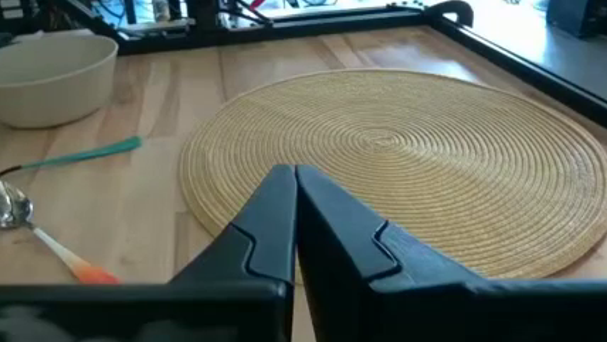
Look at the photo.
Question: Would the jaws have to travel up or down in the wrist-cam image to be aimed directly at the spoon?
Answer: down

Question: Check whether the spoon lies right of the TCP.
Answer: no

